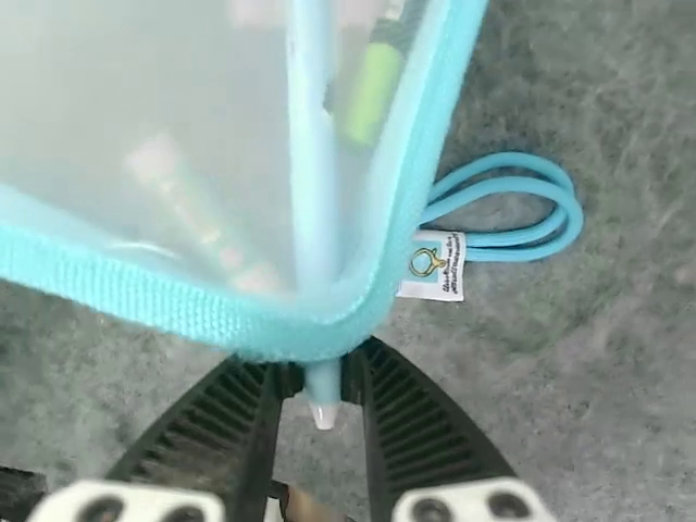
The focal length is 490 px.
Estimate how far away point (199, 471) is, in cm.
8.2
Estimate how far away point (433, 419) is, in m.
0.095
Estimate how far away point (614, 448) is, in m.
0.248
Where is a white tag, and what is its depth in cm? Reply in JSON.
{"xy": [436, 263], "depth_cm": 21.2}
